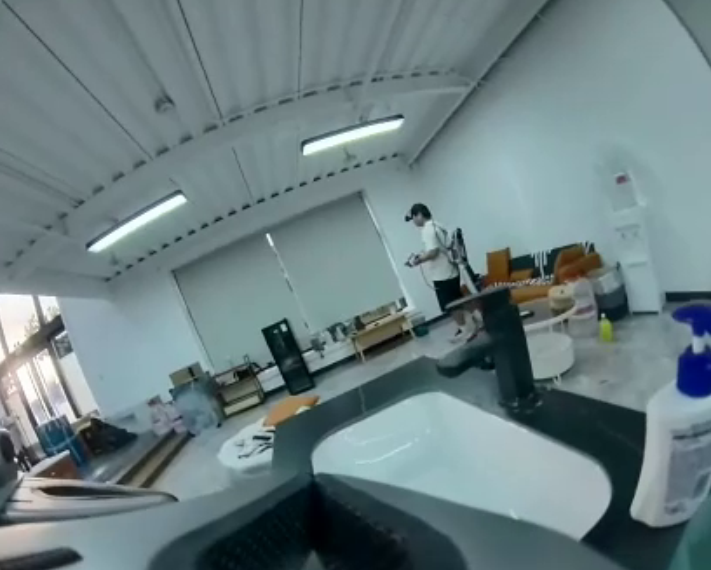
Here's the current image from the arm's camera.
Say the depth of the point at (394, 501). 6.6 cm.
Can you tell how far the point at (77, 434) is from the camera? 218.1 cm.
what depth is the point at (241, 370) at 341.7 cm.
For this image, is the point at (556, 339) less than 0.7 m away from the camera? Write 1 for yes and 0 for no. 0
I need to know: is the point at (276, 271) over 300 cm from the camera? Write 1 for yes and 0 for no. 1
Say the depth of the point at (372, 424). 48.6 cm.
